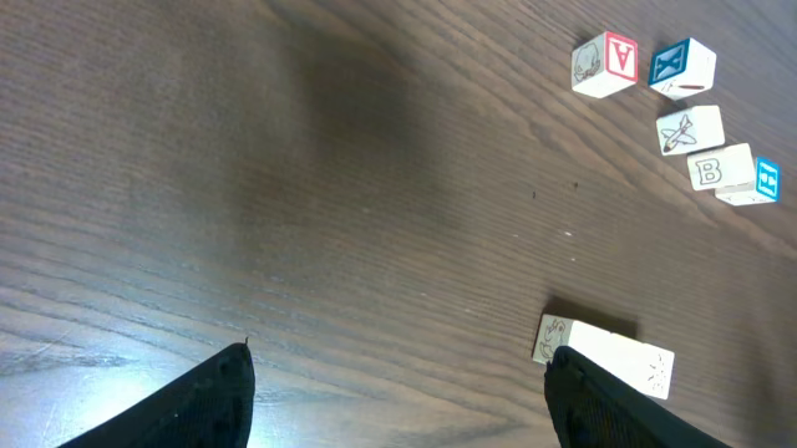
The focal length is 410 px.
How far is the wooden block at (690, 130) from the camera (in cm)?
29.6
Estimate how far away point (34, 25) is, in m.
0.175
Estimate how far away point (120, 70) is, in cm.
18.6
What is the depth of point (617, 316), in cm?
28.9
